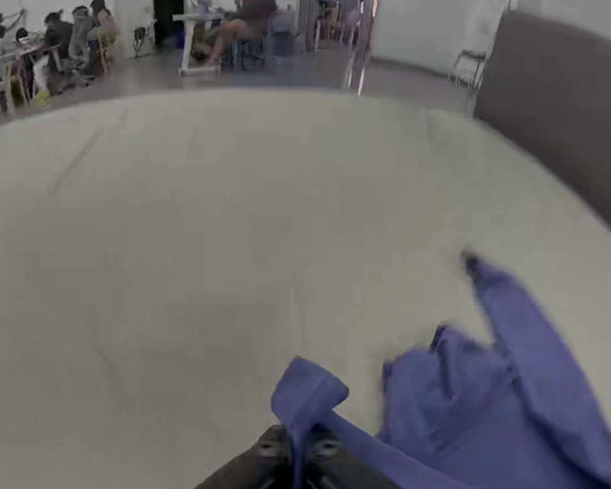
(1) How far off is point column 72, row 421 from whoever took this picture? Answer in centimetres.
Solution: 18
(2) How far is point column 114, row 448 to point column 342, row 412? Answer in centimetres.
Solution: 18
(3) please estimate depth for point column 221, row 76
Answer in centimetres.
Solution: 343
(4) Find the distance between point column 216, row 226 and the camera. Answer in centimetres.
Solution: 38
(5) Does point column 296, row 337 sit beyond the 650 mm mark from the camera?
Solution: No.
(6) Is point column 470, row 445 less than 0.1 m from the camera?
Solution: No.
